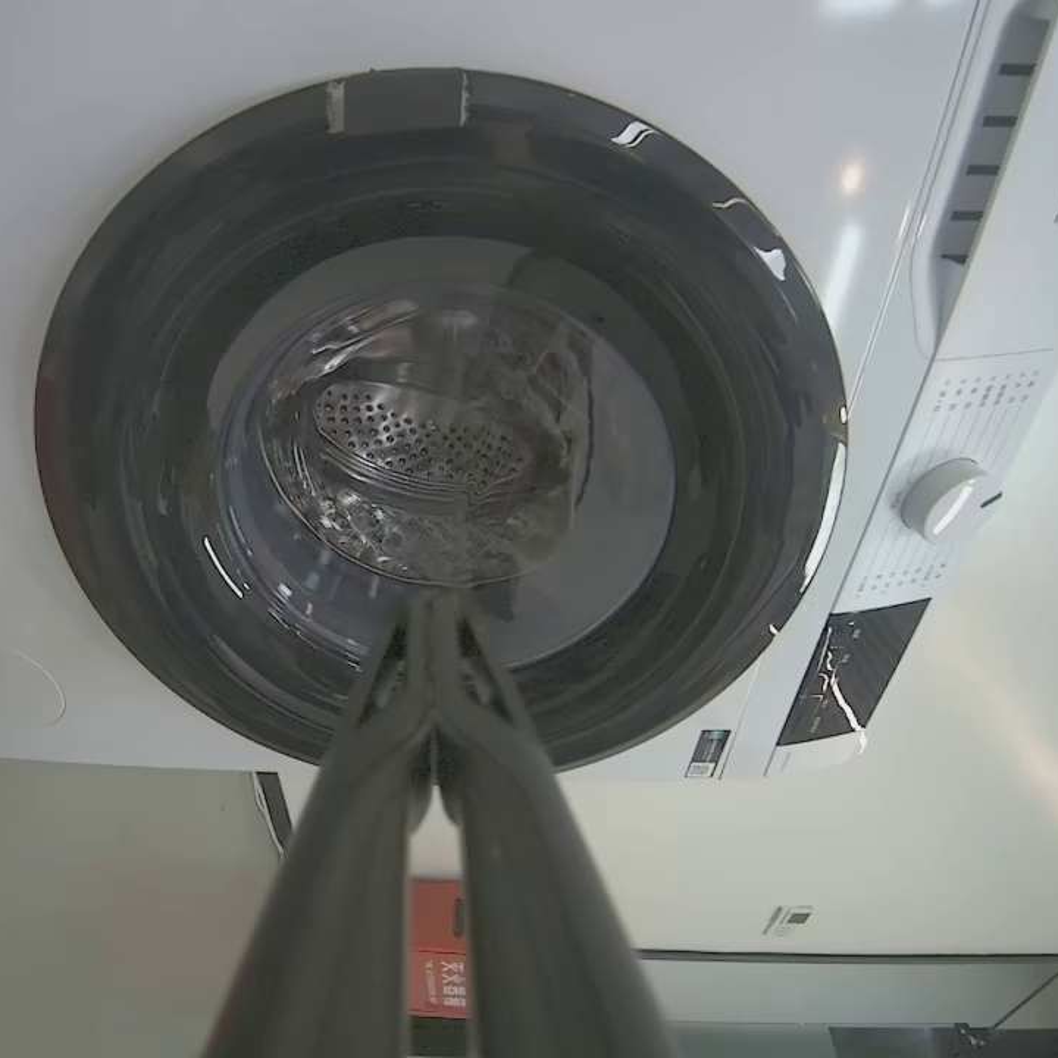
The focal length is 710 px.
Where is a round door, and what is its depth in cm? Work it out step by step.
Pixel: (162, 369)
Opposite edges: (37, 405), (845, 428)
Apparent span = sqrt((845 - 37)^2 + (428 - 405)^2) = 808 px
Real span: about 46.2 cm
Distance from the camera = focal length * real span / apparent span = 710 * 46.2 / 808 = 40.6 cm
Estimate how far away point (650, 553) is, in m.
0.48
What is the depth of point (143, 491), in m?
0.45
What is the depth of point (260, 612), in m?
0.52
